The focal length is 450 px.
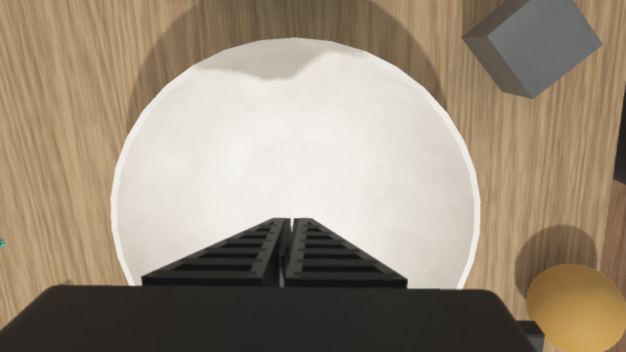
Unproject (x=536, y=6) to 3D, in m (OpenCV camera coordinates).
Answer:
(0.105, -0.080, 0.213)

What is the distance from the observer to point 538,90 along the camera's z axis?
0.224m

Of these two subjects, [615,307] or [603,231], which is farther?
[603,231]

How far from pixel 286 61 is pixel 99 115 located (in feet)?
0.402

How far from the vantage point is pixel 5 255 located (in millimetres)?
294

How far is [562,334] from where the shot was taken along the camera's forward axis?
254mm

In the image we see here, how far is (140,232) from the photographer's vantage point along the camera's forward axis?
248mm

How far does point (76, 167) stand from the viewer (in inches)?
10.93

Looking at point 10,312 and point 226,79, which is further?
point 10,312

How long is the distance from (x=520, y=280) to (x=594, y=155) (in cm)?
9.0

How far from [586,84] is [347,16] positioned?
14.4 centimetres

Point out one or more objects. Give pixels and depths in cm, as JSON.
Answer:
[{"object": "bowl", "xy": [297, 161], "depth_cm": 27.1}, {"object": "ball", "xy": [577, 308], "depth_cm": 24.9}, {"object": "cube", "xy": [531, 44], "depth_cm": 21.8}]

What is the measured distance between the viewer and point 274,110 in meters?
0.258

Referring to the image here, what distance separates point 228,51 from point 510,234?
205 mm

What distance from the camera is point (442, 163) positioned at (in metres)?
0.241

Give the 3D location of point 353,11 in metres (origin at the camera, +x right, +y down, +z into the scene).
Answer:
(0.023, -0.092, 0.252)

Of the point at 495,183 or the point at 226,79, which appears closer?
the point at 226,79

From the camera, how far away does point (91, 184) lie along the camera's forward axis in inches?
11.04
